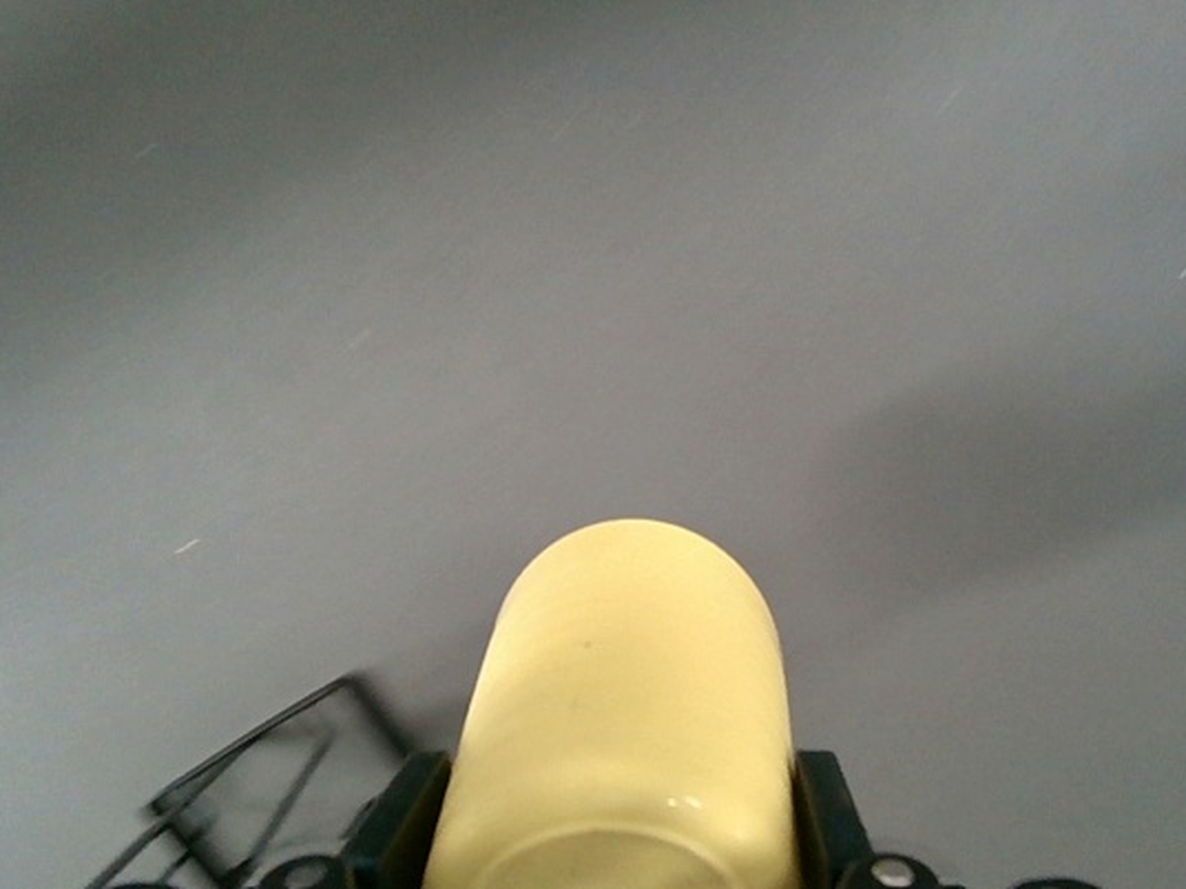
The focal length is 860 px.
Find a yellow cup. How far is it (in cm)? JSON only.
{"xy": [614, 883], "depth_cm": 12.2}
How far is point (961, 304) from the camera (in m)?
0.325
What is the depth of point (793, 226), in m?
0.324
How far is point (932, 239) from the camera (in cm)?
32.0
